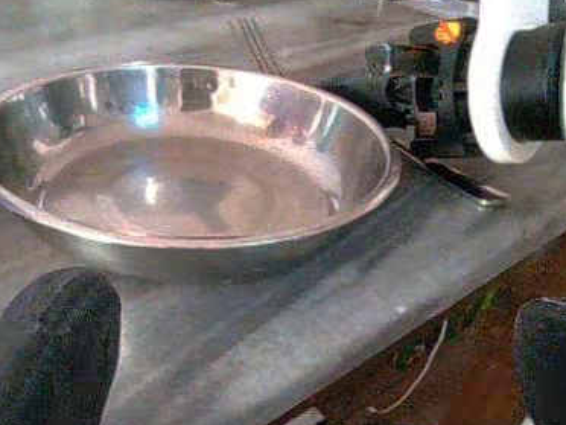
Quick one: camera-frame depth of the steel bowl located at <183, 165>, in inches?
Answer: 10.6 in.
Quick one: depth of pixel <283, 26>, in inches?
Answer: 20.2 in.
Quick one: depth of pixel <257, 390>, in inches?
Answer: 7.0 in.
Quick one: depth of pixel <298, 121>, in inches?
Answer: 11.5 in.
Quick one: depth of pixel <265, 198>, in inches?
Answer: 10.3 in.
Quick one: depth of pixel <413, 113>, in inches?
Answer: 11.7 in.
